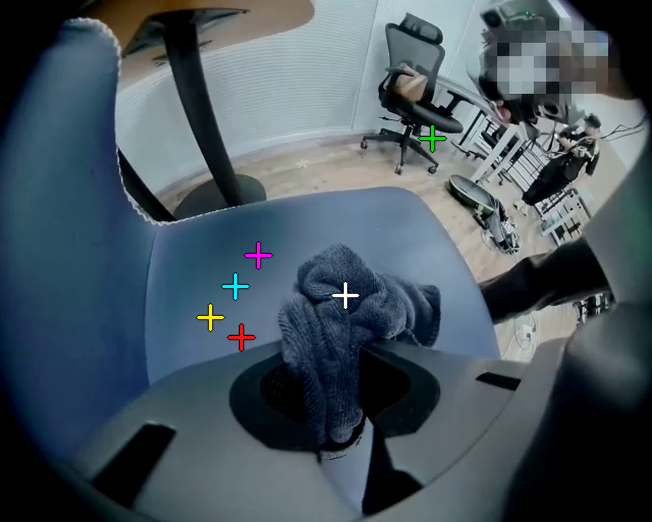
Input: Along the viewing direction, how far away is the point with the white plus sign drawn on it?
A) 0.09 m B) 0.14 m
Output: A
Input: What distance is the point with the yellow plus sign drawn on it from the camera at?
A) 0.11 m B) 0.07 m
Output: A
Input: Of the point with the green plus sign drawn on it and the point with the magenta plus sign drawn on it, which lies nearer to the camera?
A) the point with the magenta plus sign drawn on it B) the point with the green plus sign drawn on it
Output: A
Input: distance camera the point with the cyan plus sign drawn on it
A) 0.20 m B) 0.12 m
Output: B
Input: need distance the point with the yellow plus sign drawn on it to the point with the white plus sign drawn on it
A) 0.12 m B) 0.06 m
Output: A
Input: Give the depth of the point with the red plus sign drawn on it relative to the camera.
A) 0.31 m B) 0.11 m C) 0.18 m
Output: B
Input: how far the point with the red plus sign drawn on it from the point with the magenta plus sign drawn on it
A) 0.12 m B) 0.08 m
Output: B
